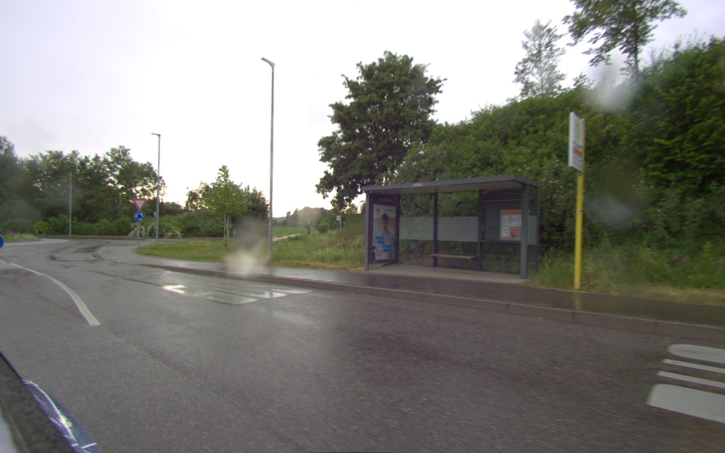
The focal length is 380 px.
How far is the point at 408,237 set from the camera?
13.3 m

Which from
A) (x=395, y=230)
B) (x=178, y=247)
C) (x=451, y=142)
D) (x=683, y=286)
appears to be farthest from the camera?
(x=178, y=247)

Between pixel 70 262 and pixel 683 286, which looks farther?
pixel 70 262

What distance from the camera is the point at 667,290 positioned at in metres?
6.64

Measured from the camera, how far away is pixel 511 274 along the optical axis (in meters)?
9.56

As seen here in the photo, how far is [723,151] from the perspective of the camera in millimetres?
8219

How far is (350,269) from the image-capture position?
463 inches

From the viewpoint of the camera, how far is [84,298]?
8.05 m

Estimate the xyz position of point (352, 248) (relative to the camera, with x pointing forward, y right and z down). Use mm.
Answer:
(13447, -177, 795)

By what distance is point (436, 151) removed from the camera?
14.9 metres

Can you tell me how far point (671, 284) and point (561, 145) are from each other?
201 inches

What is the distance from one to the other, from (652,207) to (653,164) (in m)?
1.32

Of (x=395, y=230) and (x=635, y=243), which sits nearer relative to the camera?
(x=635, y=243)

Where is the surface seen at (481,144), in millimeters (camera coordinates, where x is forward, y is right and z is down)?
(12715, 4196, -2666)

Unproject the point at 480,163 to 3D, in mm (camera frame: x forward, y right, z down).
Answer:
(13069, 4274, -2081)

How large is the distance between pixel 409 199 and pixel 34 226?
169 feet

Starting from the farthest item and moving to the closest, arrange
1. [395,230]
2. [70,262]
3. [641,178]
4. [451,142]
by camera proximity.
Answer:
1. [70,262]
2. [451,142]
3. [395,230]
4. [641,178]

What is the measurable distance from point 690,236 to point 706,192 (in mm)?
1805

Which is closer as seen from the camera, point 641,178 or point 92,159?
point 641,178

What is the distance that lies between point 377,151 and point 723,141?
14411 mm

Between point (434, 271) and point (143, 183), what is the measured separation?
6429 centimetres

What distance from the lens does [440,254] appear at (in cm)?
1102

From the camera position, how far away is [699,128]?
881 centimetres
